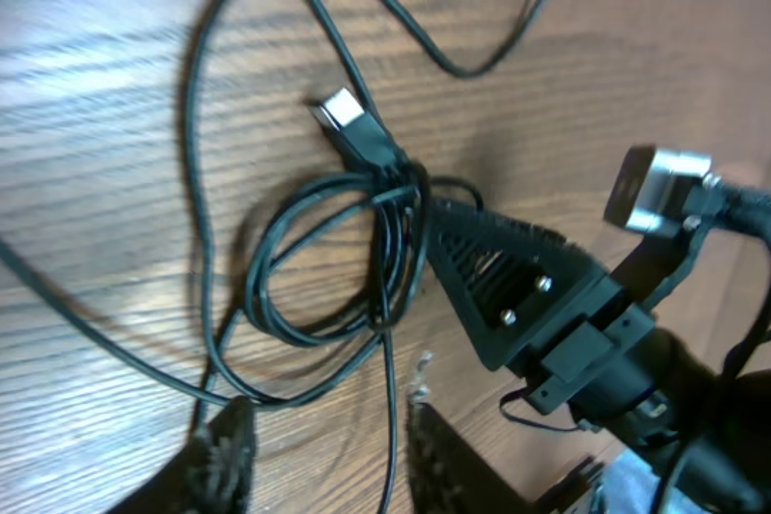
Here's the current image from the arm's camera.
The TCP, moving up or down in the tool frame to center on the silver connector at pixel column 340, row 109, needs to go 4.0 cm up.
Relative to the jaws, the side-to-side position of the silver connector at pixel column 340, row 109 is 0.2 cm right.
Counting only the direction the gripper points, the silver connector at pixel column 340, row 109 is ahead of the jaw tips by 14.8 cm.
